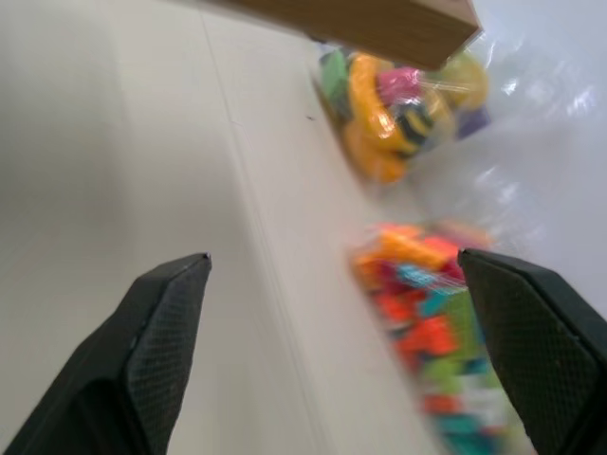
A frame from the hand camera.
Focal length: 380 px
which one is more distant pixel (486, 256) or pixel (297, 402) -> My answer is pixel (297, 402).
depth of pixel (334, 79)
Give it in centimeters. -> Pixel (334, 79) sits about 45.4 cm away.
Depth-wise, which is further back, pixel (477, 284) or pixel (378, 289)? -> That would be pixel (378, 289).
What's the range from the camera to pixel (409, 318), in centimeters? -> Maybe 31.1 cm.
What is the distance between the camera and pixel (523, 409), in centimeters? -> It's about 7.4 cm away.
